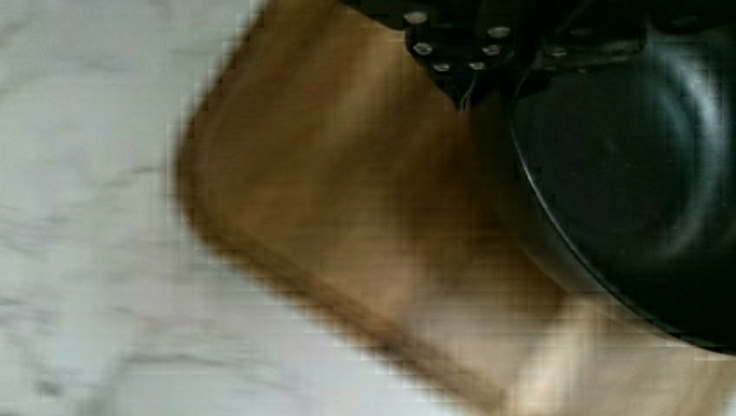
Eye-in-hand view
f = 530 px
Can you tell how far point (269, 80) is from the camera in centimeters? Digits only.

28.8

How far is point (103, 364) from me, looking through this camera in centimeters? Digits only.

28.4

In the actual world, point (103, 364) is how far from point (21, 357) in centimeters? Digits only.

4.5

